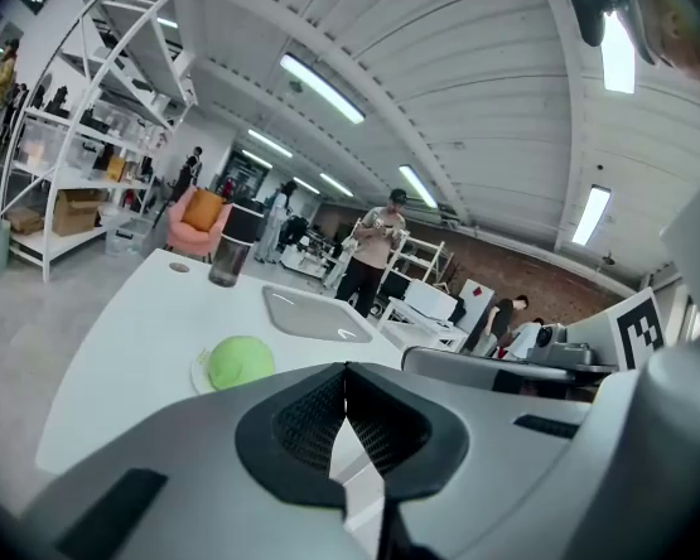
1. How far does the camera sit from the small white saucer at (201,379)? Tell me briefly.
The small white saucer at (201,379) sits about 0.21m away.
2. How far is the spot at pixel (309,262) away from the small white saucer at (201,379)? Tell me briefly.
Best guess: 4.01m.
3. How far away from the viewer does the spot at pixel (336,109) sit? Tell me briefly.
Its depth is about 2.34m.
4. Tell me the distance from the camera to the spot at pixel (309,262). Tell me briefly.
Estimated at 4.13m.
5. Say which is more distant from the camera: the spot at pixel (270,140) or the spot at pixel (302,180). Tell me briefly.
The spot at pixel (302,180) lies farther out.
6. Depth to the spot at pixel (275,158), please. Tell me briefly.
The depth is 4.72m.
